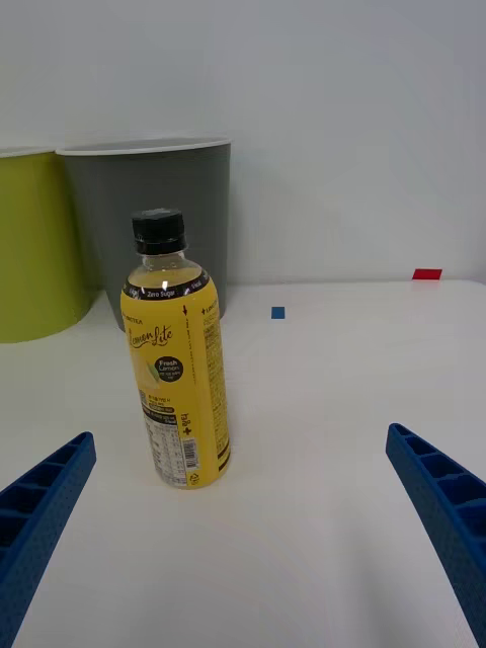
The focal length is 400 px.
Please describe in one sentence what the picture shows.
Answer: A yellow drink bottle stands on a white surface in front of a gray bin and a yellow-green bin, with the blue fingers of a gripper visible at the left and right edges.
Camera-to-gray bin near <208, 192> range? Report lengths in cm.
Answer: 44.5 centimetres.
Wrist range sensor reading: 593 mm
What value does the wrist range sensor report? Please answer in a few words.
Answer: 593 mm
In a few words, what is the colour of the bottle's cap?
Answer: The cap is black.
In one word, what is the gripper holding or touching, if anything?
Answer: Nothing
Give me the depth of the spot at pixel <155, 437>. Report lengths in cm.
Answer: 28.5 centimetres.
